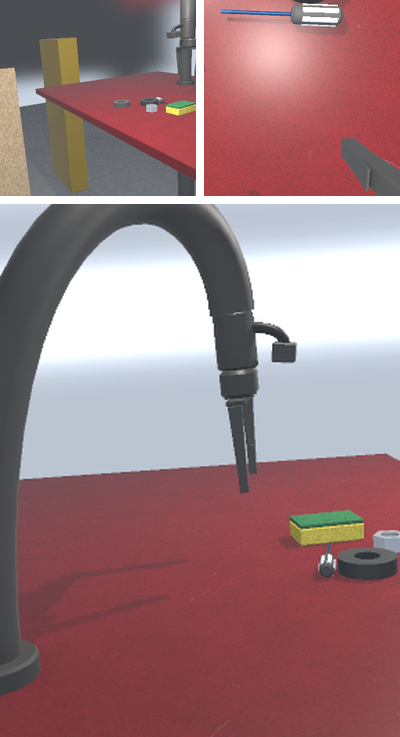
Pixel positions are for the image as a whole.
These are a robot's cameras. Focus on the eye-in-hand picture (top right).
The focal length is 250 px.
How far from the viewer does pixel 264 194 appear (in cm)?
27.0

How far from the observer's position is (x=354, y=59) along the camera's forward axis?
26.0cm

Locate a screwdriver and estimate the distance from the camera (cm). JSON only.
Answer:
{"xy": [304, 14], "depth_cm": 22.9}

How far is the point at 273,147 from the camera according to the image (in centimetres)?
26.3

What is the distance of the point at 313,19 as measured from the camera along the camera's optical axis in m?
0.23

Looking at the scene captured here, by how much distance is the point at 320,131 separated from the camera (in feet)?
0.88

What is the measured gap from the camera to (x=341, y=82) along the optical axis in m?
0.26

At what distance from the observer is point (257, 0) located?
0.24 meters

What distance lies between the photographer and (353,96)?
10.46 inches

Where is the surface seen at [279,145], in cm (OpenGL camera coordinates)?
(-2.4, -4.9, -26.4)

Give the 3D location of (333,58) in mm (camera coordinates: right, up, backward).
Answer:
(31, 40, -257)
